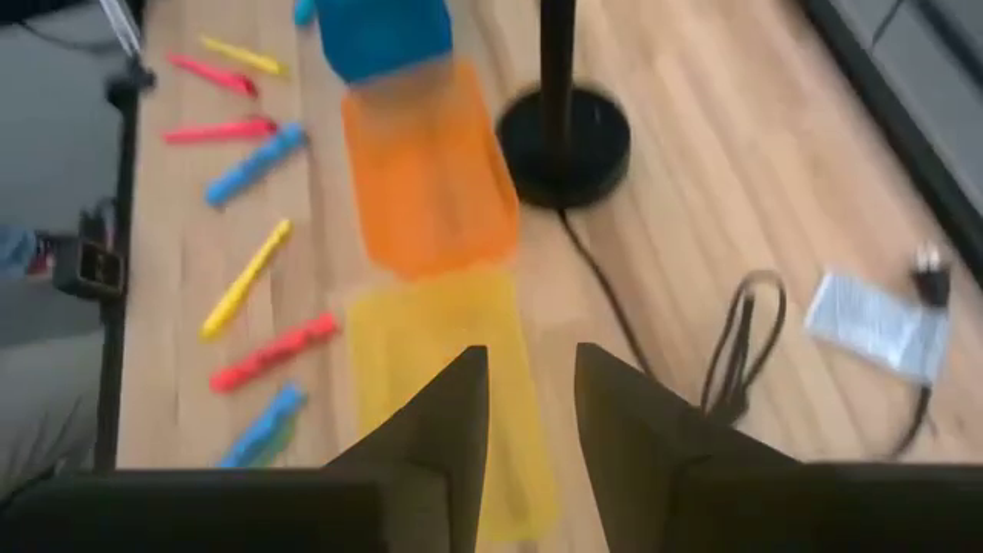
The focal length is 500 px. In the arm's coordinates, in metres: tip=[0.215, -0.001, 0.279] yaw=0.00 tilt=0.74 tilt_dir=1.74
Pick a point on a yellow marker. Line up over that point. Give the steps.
Yellow marker: at (231, 301)
Going straight down, the gripper lands at: (559, 440)
Offset right in the image ≈ -0.294 m
Offset up in the image ≈ 0.123 m
Image right, in the arm's axes = (cos(yaw), sin(yaw)) = (cos(0.00), sin(0.00)) = (1.000, 0.000)
Image up, in the arm's axes = (-sin(yaw), cos(yaw)) = (0.000, 1.000)
Move = offset right × image right + offset up × image up = -0.294 × (1.000, 0.000) + 0.123 × (0.000, 1.000) = (-0.294, 0.123) m
Target = tip + move = (0.215, -0.001) + (-0.294, 0.123) = (-0.079, 0.122) m
Distance to move = √((-0.294)² + 0.123²) = 0.319 m
Lined up already (within 0.02 m)? 0.319 ≥ 0.02, so no
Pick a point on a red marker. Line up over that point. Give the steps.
Red marker: at (318, 329)
Going straight down, the gripper lands at: (559, 440)
Offset right in the image ≈ -0.202 m
Offset up in the image ≈ 0.092 m
Image right, in the arm's axes = (cos(yaw), sin(yaw)) = (cos(0.00), sin(0.00)) = (1.000, 0.000)
Image up, in the arm's axes = (-sin(yaw), cos(yaw)) = (0.000, 1.000)
Move = offset right × image right + offset up × image up = -0.202 × (1.000, 0.000) + 0.092 × (0.000, 1.000) = (-0.202, 0.092) m
Target = tip + move = (0.215, -0.001) + (-0.202, 0.092) = (0.013, 0.091) m
Distance to move = √((-0.202)² + 0.092²) = 0.222 m
Lined up already (within 0.02 m)? 0.222 ≥ 0.02, so no
